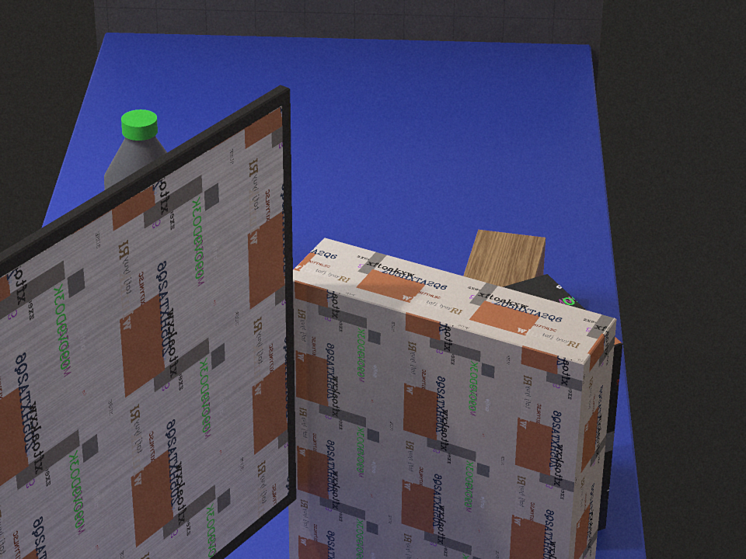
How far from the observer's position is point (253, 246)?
1.293 meters

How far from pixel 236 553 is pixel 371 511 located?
6.50 inches

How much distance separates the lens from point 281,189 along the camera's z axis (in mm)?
1297

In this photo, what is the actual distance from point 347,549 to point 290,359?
16.5 centimetres

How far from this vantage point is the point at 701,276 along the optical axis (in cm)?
355.6

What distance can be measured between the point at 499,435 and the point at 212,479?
0.621 feet

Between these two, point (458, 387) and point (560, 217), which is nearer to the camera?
point (458, 387)

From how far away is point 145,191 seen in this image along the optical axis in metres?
1.182

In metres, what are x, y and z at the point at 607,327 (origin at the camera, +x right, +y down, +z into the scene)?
(0.149, 0.030, 1.314)

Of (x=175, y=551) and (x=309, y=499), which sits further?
(x=309, y=499)

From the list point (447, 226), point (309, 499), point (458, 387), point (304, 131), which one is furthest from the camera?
point (304, 131)

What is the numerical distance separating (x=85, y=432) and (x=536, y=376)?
0.289 metres

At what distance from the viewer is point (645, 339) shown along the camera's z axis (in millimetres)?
3394

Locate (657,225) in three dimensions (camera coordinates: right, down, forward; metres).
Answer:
(0.511, -0.097, 3.693)

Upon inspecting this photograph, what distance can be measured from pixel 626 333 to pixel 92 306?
90.84 inches

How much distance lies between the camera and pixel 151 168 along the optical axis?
118.3 centimetres

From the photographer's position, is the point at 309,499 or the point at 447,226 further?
the point at 447,226

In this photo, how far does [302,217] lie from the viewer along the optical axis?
195.6 cm

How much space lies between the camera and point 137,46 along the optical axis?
2.250 meters

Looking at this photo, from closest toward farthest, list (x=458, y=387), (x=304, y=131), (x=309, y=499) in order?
(x=458, y=387) → (x=309, y=499) → (x=304, y=131)

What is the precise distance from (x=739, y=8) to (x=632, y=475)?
2958 mm

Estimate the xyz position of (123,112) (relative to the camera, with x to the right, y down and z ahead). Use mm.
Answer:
(-257, -173, 2125)

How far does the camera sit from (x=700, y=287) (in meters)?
3.525
